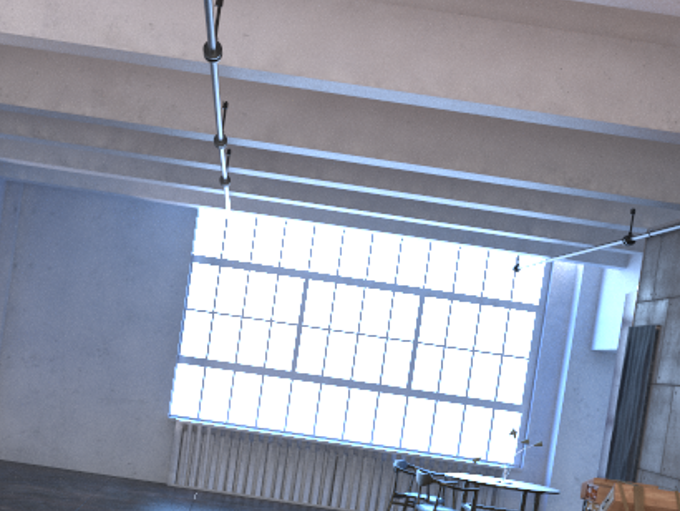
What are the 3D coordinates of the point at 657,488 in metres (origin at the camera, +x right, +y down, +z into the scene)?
(2.26, 1.66, 10.50)

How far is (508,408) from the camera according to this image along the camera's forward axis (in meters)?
19.3

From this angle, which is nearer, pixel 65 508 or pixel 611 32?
pixel 611 32

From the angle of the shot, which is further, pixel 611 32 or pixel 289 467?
pixel 289 467

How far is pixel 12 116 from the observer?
44.2 ft

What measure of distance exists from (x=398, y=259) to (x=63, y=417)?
189 inches

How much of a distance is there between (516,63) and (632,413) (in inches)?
169

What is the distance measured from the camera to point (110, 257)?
62.2ft

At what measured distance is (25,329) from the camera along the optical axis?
18.8m

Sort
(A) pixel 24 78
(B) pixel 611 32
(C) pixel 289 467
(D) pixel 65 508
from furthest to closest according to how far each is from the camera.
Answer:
(C) pixel 289 467, (D) pixel 65 508, (A) pixel 24 78, (B) pixel 611 32

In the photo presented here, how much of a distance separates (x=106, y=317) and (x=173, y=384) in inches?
47.8

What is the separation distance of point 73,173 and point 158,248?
2.00 metres

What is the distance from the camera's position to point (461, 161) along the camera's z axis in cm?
1185

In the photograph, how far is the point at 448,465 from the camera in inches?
751

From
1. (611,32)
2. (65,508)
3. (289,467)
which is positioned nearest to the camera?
(611,32)

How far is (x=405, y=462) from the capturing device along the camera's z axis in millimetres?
17358

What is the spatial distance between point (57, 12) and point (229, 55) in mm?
1057

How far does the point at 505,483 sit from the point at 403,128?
5988 millimetres

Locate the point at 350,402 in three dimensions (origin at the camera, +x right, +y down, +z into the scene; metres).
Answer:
(0.14, 1.92, 19.15)

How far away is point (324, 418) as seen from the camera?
19114mm

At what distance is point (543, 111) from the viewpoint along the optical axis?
29.6 ft

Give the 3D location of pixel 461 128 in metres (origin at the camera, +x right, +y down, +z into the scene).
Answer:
(0.95, -0.99, 11.87)

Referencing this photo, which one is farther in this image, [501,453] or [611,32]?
[501,453]
